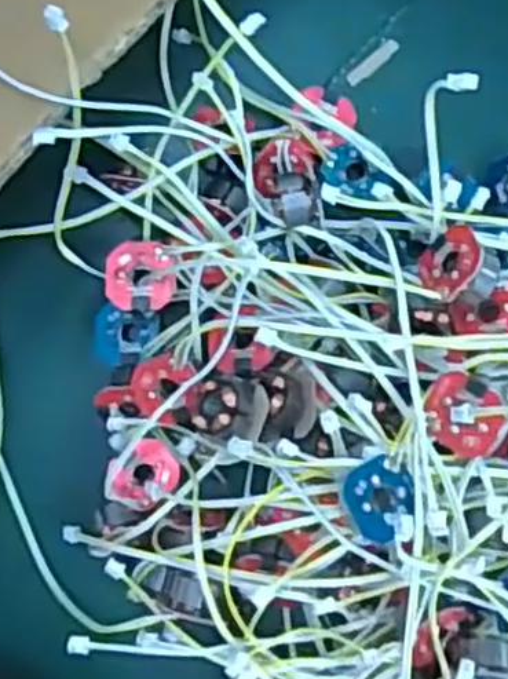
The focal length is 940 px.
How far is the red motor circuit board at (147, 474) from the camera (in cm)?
26.8
